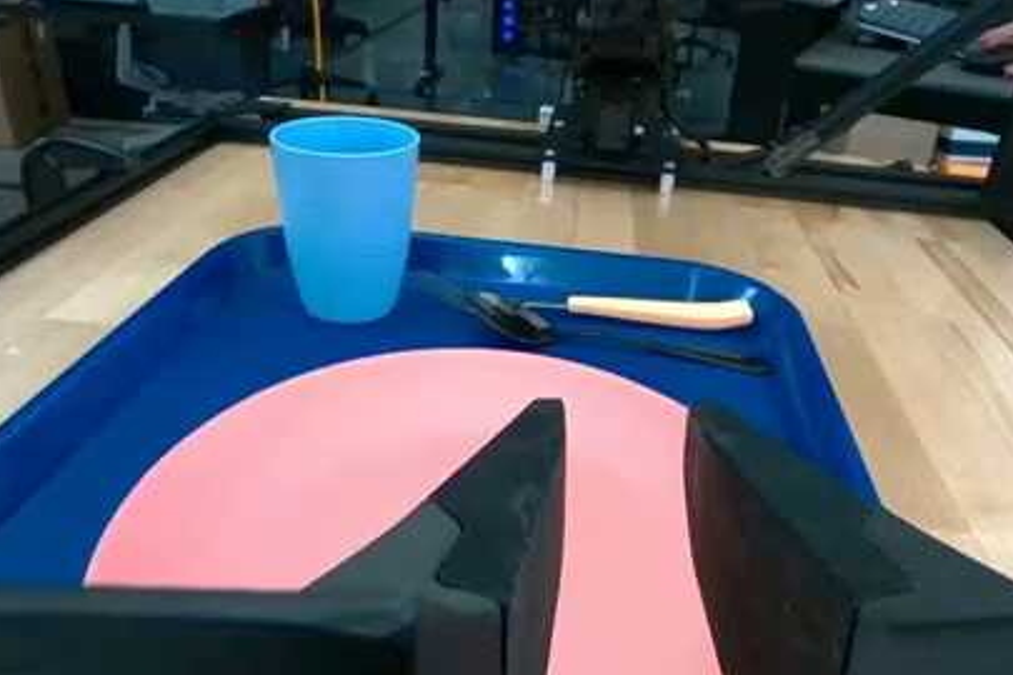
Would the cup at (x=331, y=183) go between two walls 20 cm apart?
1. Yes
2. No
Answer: 1. Yes
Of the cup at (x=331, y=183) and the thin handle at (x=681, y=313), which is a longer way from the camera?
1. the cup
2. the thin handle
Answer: 2. the thin handle
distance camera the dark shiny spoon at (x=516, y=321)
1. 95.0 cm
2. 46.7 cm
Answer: 2. 46.7 cm
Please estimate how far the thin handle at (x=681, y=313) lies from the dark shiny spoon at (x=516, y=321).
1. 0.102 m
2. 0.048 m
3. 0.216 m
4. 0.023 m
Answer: 1. 0.102 m
